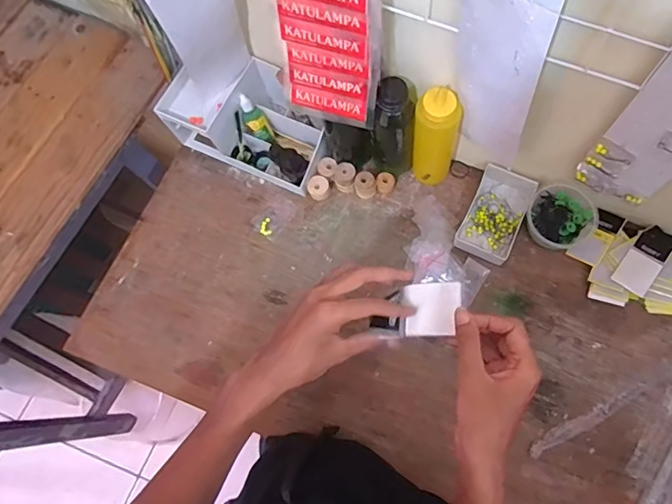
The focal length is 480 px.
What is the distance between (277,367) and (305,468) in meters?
0.184

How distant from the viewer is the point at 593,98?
520mm

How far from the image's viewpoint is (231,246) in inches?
30.18

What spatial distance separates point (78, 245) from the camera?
135.8 centimetres

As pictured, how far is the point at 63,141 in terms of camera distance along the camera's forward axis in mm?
758

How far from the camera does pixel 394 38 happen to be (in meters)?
0.577

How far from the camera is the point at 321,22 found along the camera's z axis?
20.23 inches

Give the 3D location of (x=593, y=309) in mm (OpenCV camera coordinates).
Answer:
(384, 86, 667)

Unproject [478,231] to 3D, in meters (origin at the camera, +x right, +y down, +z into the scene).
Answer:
(0.223, -0.032, 0.719)

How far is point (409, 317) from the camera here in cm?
46.2

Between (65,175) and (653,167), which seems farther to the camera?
(65,175)

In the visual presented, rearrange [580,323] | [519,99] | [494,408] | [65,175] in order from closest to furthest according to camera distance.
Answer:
[494,408] < [519,99] < [580,323] < [65,175]

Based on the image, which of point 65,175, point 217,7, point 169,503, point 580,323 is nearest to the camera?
point 169,503

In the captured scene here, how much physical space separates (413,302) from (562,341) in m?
0.328

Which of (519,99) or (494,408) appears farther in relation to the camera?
(519,99)

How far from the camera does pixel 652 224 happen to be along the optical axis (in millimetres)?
661

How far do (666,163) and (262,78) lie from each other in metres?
0.596

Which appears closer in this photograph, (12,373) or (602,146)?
(602,146)

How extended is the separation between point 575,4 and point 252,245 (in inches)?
21.07

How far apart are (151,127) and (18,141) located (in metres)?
0.176

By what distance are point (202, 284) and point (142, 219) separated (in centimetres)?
14.5

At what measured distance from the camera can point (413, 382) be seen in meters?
0.671

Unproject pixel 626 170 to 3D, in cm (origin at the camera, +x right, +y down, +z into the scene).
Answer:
(36.2, -10.1, 55.4)
